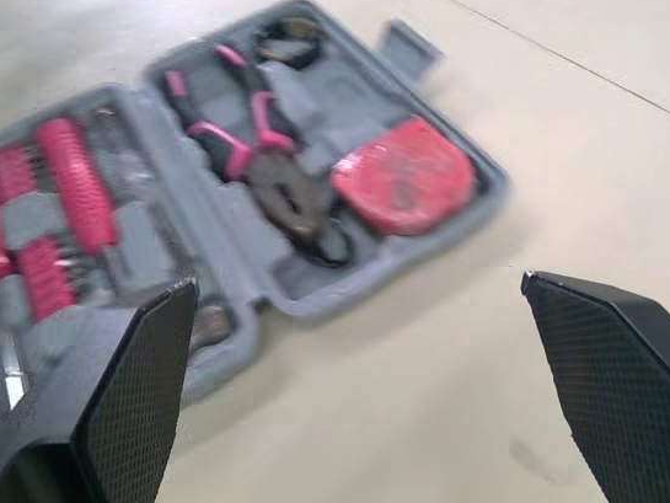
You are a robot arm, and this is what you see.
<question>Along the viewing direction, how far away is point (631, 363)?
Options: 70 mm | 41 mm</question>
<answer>70 mm</answer>
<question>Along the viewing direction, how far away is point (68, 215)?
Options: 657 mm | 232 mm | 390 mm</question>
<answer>232 mm</answer>
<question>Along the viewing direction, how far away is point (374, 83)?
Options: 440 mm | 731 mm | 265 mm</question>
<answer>265 mm</answer>
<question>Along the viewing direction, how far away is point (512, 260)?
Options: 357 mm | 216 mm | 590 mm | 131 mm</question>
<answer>216 mm</answer>
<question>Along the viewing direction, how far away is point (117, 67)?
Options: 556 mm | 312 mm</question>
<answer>312 mm</answer>
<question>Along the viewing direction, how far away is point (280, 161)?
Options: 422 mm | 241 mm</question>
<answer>241 mm</answer>
